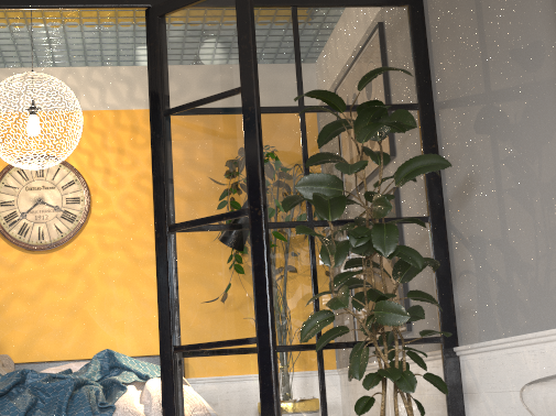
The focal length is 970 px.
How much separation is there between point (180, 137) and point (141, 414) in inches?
54.9

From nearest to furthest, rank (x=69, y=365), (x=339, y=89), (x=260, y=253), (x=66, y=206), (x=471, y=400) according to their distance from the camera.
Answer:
(x=260, y=253)
(x=471, y=400)
(x=339, y=89)
(x=69, y=365)
(x=66, y=206)

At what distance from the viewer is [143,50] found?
23.3ft

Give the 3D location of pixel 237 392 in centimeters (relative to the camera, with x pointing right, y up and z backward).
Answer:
(-17, -78, -415)

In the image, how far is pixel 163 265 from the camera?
4473 millimetres

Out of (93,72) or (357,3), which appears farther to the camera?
(93,72)

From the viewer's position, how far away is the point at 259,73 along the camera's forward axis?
4.75 meters

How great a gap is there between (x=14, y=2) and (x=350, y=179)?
1.82 m

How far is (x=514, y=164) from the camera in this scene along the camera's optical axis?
3896 millimetres

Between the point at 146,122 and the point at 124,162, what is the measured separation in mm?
351

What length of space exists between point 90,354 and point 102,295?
43 centimetres

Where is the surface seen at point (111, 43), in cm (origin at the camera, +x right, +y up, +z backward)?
(-119, 118, -695)

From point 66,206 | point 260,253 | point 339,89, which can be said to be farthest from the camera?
point 66,206

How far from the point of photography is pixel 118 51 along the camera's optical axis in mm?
7102

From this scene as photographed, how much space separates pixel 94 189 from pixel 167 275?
291 cm

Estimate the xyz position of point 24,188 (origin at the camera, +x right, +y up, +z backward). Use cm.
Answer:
(-185, 14, -708)

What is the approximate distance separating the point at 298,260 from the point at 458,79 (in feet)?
3.66

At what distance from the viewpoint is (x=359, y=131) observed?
4.08 metres

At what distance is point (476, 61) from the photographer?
426 cm

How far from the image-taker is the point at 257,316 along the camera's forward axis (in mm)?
4115

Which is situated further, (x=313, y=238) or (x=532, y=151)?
(x=313, y=238)

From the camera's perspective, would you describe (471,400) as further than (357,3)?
No

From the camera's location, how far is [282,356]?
14.7 feet
